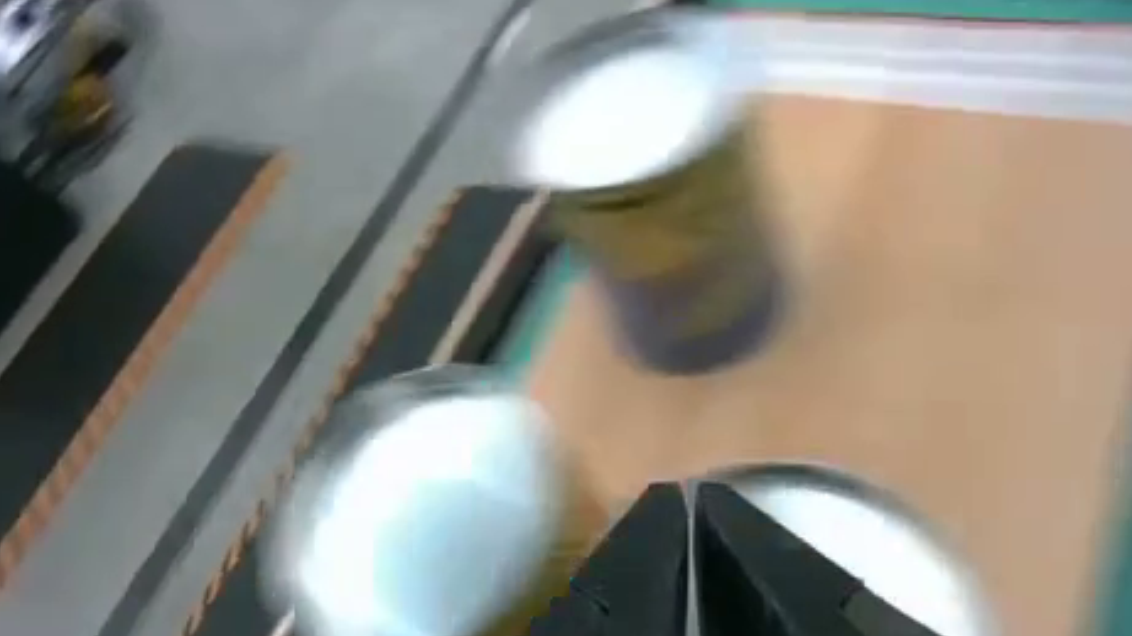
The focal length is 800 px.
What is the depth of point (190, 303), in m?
1.958
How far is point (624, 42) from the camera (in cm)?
22.9
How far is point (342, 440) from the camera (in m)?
0.190
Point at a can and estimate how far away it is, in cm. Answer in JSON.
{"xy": [634, 136], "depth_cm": 20.8}
